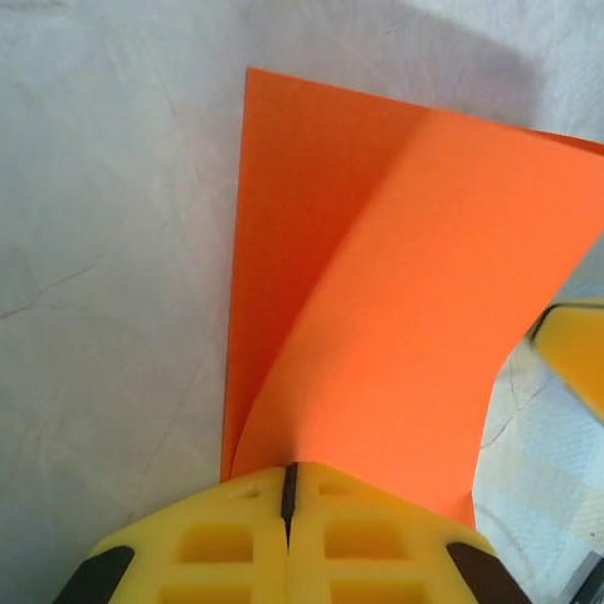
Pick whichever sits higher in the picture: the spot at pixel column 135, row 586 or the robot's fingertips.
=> the robot's fingertips
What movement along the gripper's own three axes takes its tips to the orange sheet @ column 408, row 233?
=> right by 0.9 inches, up by 1.8 inches, forward by 0.7 inches
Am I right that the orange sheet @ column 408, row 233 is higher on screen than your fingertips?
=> yes
